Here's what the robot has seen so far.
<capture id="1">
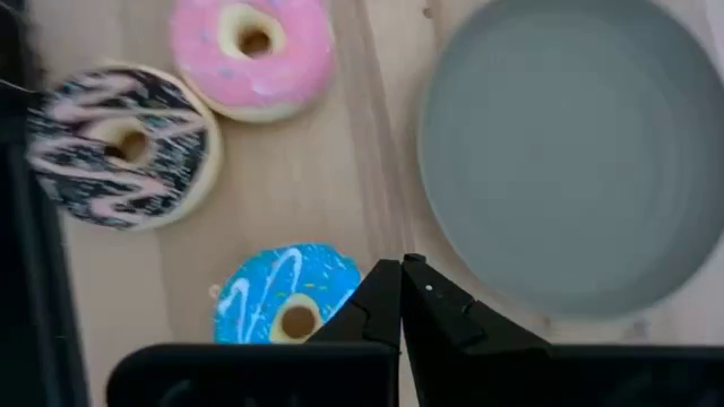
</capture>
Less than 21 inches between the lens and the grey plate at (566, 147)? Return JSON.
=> {"value": true}
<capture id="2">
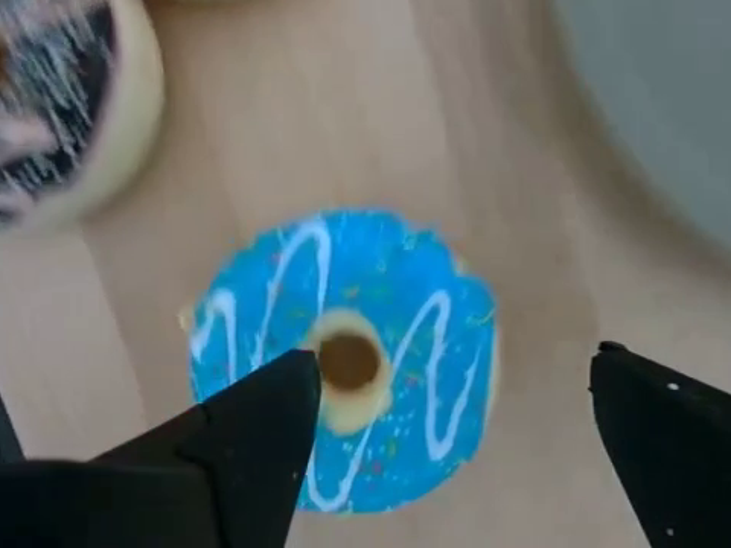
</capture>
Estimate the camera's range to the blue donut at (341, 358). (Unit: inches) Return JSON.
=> {"value_in": 4.7}
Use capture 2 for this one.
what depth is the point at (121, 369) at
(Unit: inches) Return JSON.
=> {"value_in": 6.5}
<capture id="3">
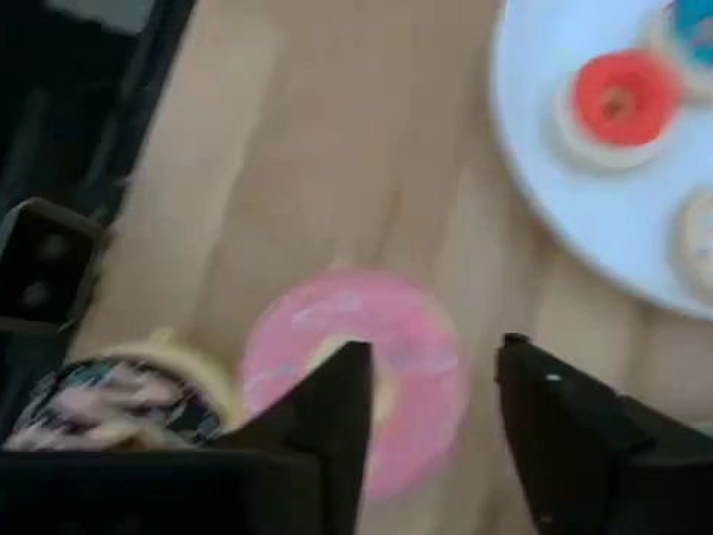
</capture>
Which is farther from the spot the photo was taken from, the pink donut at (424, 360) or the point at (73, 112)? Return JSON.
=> {"value": "point at (73, 112)"}
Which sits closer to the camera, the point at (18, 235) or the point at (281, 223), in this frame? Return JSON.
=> {"value": "point at (18, 235)"}
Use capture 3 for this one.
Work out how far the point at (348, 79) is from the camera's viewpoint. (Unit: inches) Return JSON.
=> {"value_in": 8.7}
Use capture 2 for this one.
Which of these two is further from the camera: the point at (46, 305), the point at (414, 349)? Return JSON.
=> {"value": "point at (46, 305)"}
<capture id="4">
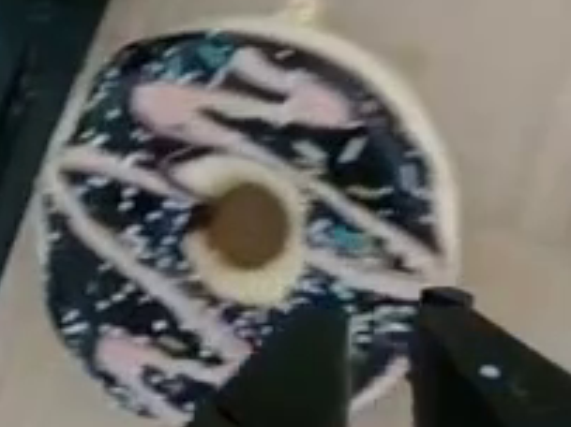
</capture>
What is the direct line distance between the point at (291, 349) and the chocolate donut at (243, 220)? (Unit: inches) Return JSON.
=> {"value_in": 3.4}
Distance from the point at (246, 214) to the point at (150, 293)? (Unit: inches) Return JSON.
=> {"value_in": 0.9}
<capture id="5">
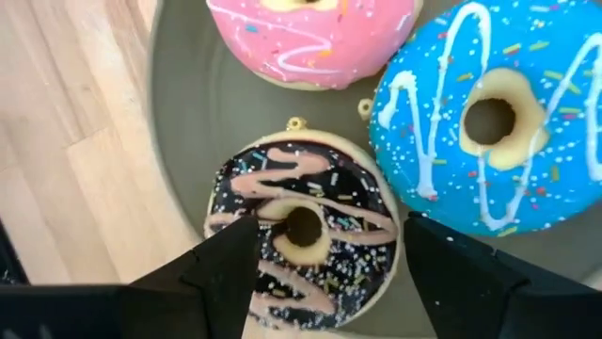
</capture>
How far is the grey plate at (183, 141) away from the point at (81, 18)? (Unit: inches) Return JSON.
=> {"value_in": 4.2}
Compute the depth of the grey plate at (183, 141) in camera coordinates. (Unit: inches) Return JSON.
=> {"value_in": 5.8}
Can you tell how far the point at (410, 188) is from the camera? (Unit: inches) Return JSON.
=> {"value_in": 4.3}
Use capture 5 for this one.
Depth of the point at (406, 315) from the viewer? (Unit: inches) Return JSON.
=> {"value_in": 5.2}
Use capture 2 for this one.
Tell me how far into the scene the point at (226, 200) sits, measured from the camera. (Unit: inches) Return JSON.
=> {"value_in": 6.2}
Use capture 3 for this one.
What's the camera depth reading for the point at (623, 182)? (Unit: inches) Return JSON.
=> {"value_in": 7.6}
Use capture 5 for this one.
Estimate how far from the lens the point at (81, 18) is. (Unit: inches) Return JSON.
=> {"value_in": 6.9}
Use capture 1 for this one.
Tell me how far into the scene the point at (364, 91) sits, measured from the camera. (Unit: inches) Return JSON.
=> {"value_in": 8.9}
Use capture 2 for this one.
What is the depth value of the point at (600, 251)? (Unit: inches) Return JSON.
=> {"value_in": 5.8}
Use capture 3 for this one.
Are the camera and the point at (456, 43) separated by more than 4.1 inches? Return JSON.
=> {"value": true}
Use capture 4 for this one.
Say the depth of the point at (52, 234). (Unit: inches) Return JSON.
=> {"value_in": 6.7}
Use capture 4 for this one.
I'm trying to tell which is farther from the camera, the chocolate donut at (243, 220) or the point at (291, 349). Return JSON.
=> {"value": "chocolate donut at (243, 220)"}
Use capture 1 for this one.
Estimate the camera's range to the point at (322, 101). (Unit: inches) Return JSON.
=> {"value_in": 8.7}
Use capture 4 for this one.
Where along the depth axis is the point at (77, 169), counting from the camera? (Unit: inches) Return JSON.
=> {"value_in": 6.7}
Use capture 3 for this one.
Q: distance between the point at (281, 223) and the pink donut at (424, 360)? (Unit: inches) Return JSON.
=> {"value_in": 3.4}
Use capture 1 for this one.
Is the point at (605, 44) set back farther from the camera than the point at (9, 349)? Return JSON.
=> {"value": true}
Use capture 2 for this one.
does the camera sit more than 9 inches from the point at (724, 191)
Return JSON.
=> {"value": false}
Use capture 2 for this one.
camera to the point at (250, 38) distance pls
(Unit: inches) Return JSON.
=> {"value_in": 6.0}
